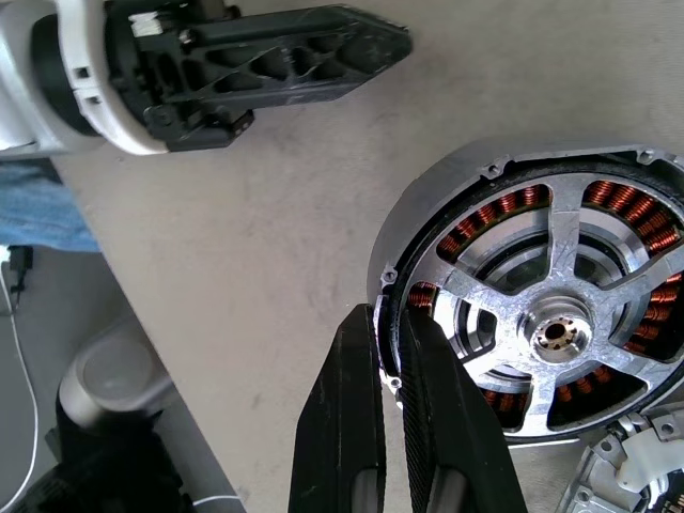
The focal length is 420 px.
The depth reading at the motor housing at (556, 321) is 8.8 cm.
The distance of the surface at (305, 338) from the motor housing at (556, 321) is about 11.4 cm.
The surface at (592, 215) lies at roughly 8.8 cm from the camera.
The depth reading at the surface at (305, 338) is 18.3 cm.
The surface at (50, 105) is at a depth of 15.3 cm.
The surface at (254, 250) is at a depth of 19.4 cm.
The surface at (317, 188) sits 18.6 cm from the camera.
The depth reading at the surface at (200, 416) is 19.6 cm.
